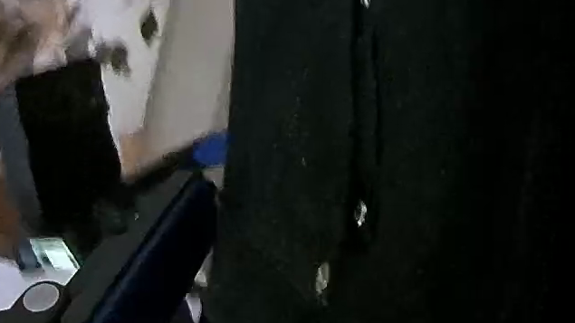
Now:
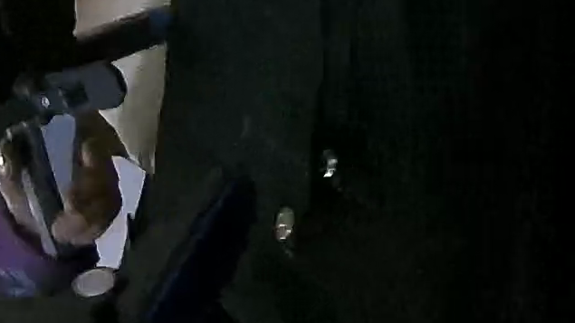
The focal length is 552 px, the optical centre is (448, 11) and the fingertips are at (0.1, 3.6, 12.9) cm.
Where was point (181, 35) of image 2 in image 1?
[236, 147]
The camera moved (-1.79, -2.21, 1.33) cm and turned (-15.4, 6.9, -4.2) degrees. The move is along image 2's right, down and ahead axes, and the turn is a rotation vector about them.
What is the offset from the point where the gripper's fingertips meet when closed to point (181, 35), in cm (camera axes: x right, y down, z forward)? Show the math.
In image 1: (236, 147)
Lens distortion: too large to triangulate
Depth ≈ 22.5 cm
Right of the camera ≈ -11.9 cm
Down from the camera ≈ 1.1 cm
Offset = (right, down, depth) − fingertips = (-11.9, 1.1, 22.5) − (0.1, 3.6, 12.9) = (-12.0, -2.5, 9.6) cm
If I closed now, would that point be between the fingertips? no
